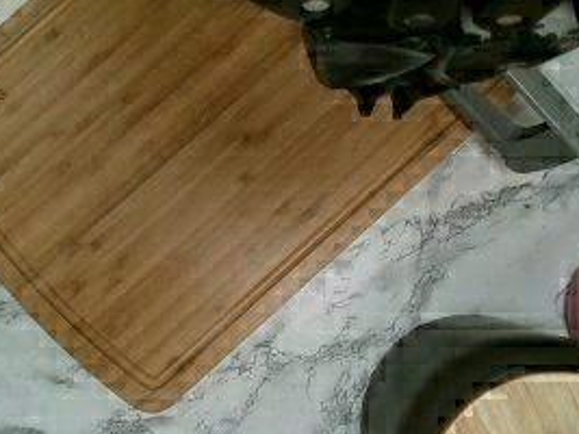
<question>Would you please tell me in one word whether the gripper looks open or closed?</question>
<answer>Closed</answer>
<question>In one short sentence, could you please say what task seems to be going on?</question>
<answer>The exact task isn't clear, but the gripper is positioned over a work surface and doesn't visibly hold anything.</answer>
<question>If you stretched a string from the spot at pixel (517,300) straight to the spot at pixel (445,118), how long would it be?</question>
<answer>Around 14.7 centimeters.</answer>
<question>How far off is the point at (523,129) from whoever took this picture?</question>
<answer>Around 47.9 centimeters.</answer>
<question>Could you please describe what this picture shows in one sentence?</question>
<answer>A wooden board with a groove around its edge lies on a white and grey marble-patterned surface, with black gripper parts at the top and a dark, curved-rimmed object at the lower right.</answer>
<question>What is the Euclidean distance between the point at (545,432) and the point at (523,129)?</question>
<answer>Around 21.4 centimeters.</answer>
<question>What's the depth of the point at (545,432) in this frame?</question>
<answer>Around 36.1 centimeters.</answer>
